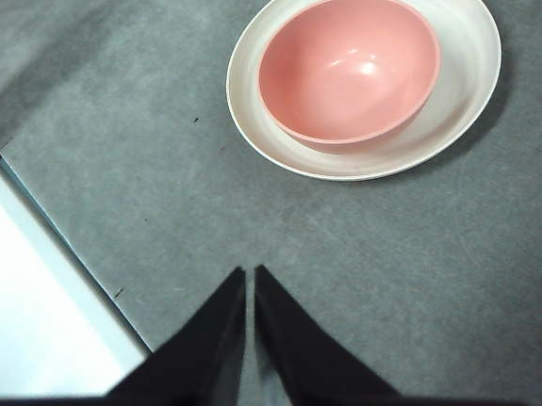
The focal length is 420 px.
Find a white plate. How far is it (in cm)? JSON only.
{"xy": [461, 19], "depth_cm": 32.4}
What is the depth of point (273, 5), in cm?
37.6
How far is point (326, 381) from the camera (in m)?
0.07
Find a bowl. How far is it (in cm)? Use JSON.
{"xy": [350, 67], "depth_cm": 34.9}
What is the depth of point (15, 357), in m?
0.33
